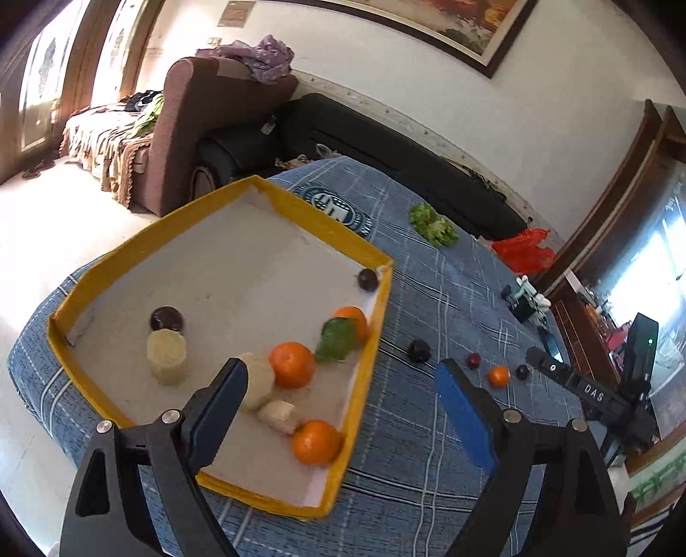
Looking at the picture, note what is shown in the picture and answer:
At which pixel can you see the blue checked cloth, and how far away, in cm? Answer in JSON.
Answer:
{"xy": [429, 429], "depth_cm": 23.5}

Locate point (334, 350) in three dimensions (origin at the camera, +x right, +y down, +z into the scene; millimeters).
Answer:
(-7, 56, 231)

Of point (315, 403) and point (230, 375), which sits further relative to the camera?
point (315, 403)

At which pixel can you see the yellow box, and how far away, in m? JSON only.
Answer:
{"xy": [326, 223], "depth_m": 0.346}

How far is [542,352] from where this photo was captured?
199mm

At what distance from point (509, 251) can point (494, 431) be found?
1.435 m

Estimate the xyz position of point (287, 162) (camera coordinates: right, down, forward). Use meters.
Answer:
(-0.322, -0.738, 1.405)

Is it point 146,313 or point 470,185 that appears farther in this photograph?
point 470,185

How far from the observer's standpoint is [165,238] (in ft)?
0.704

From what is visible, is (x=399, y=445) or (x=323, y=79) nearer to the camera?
(x=399, y=445)

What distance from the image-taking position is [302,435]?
15.7 centimetres

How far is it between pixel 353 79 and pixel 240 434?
196.2cm

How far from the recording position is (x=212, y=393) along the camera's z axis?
0.260 feet

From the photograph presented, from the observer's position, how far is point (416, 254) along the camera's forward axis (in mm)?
490

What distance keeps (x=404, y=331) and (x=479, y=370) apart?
14.3cm

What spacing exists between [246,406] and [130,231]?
1.455 metres

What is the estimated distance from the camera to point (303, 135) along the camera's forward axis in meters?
1.432

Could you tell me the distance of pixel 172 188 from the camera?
3.711ft

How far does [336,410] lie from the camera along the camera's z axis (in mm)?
208
